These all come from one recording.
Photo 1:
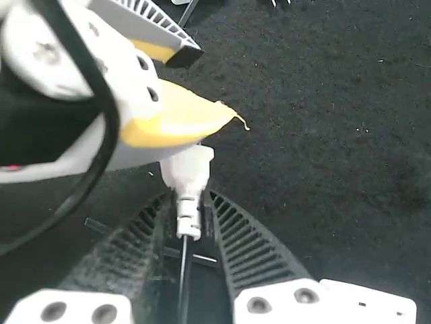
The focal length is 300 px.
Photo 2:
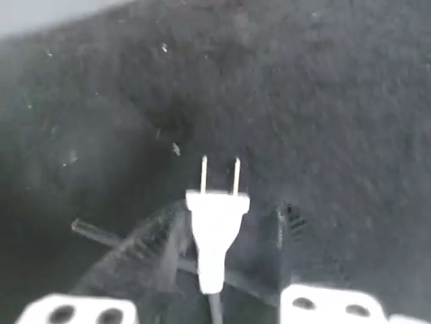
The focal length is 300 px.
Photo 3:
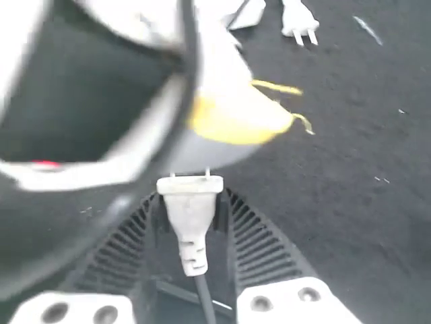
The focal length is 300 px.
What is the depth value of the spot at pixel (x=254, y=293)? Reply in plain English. 7.6 centimeters or so.
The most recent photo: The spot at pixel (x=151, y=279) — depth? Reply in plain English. Roughly 9.0 centimeters.
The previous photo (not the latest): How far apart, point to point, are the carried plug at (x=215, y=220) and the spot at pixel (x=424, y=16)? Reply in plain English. I get 11.1 centimeters.
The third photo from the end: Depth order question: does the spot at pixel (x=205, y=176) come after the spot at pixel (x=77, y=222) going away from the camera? No
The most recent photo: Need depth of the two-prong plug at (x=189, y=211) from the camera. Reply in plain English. It's about 11.8 centimeters away.
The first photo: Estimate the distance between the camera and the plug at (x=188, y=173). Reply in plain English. That's 12.3 centimeters.
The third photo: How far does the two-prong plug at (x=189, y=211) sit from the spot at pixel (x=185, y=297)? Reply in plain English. Straight line: 7.1 centimeters.
